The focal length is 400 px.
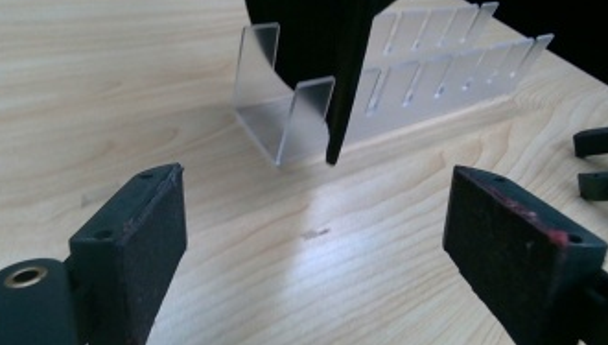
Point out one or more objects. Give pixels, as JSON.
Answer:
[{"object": "clear plastic rack", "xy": [402, 85]}]

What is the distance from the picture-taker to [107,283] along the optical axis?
0.067 metres

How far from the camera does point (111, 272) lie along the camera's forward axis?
0.066m

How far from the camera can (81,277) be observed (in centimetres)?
6.6

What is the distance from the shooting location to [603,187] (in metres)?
0.386
